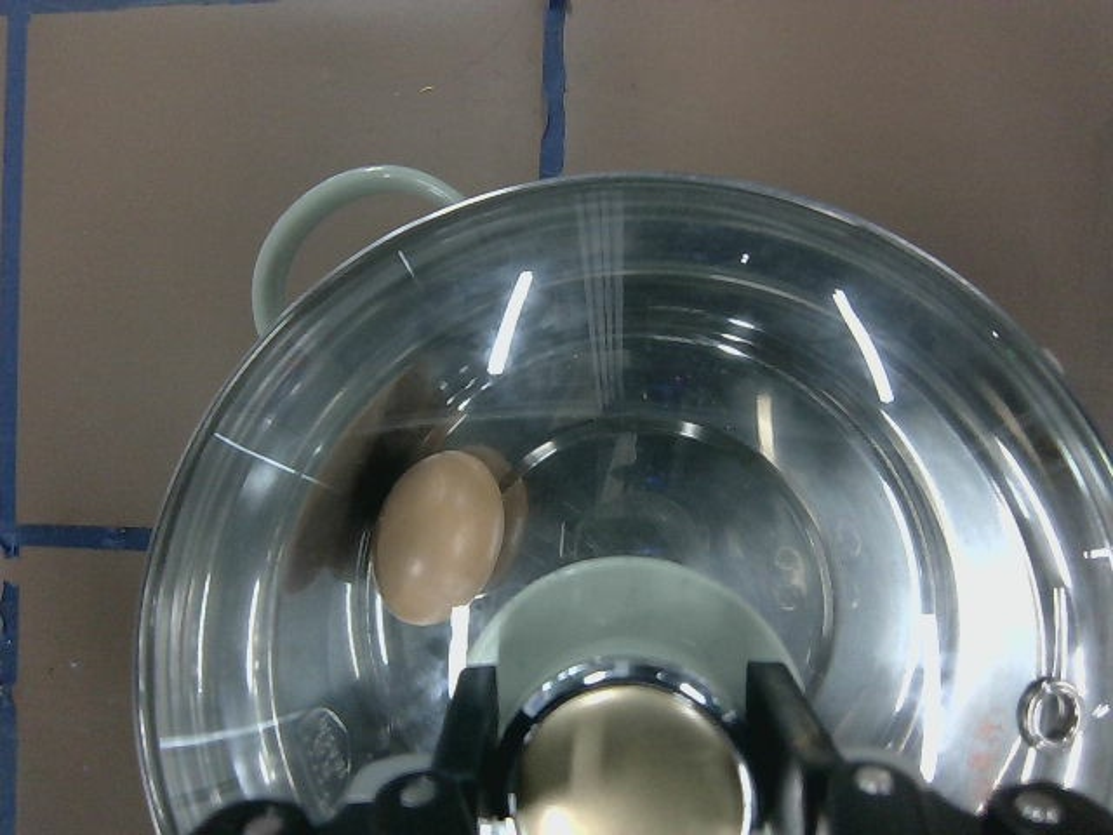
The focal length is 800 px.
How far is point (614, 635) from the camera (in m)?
0.15
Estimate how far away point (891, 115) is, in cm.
31.8
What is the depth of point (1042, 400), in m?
0.19
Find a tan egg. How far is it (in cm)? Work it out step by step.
Location: (439, 531)
Edges: (439, 453), (439, 621)
Apparent span = 621 - 453 = 168 px
Real span ≈ 5.6 cm
Distance = focal length * real span / apparent span = 800 * 5.6 / 168 = 26.7 cm
